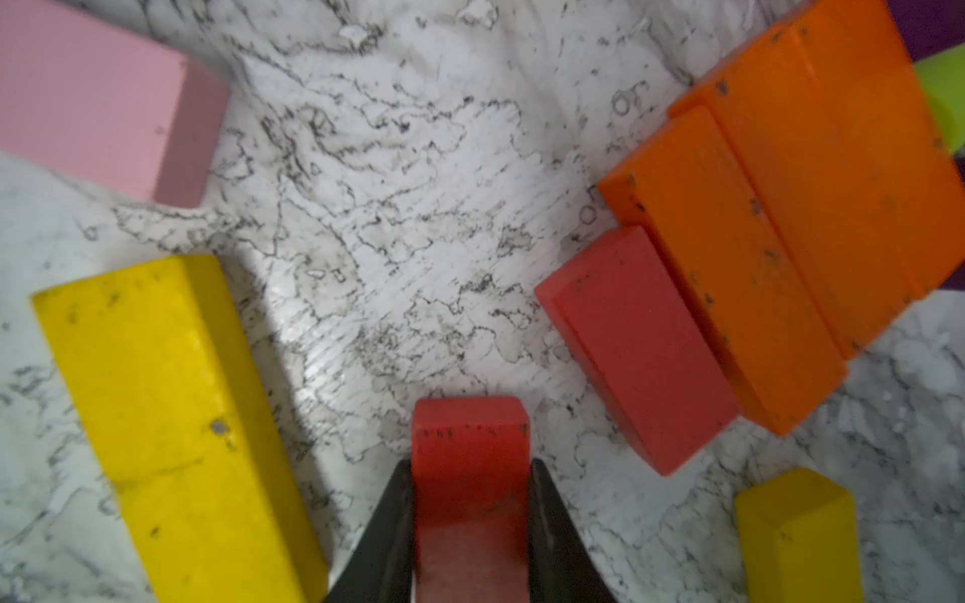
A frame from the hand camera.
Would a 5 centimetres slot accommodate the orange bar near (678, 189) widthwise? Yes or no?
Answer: yes
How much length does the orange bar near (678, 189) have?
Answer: About 8.9 centimetres, I think.
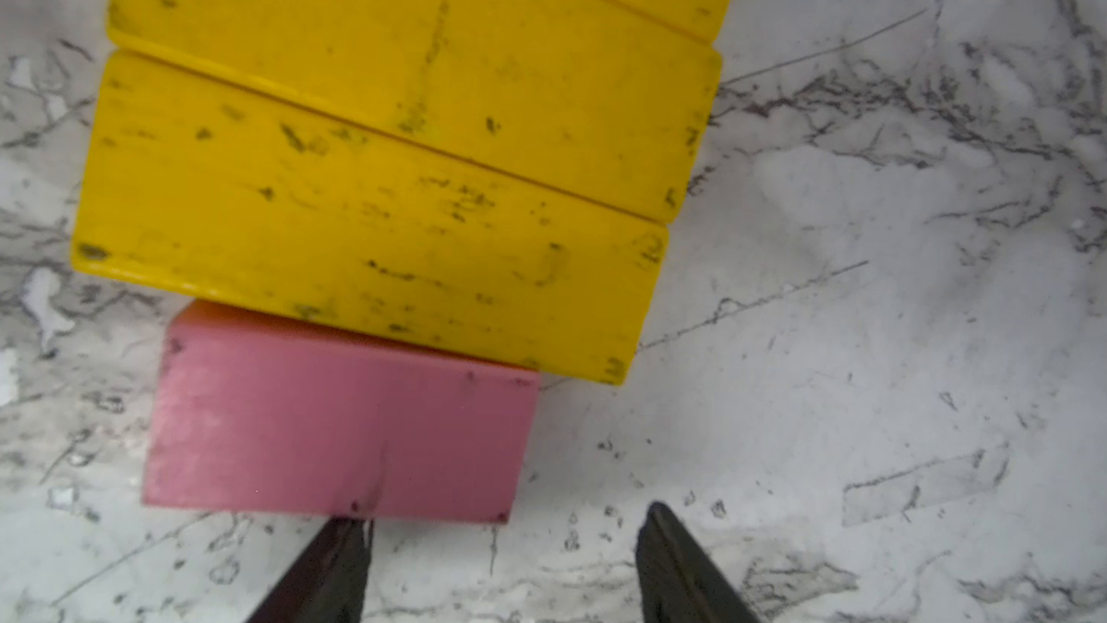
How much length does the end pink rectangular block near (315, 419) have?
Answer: About 5.9 centimetres, I think.
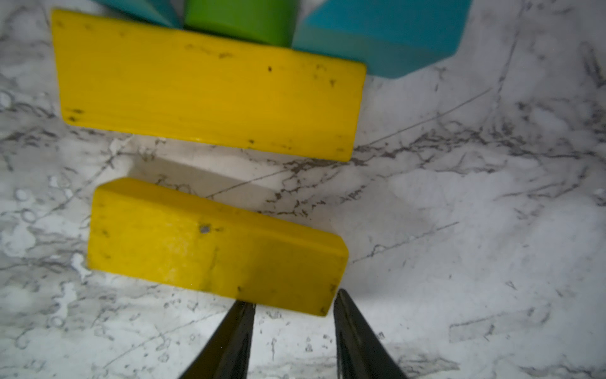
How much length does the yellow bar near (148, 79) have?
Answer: About 8.8 centimetres, I think.
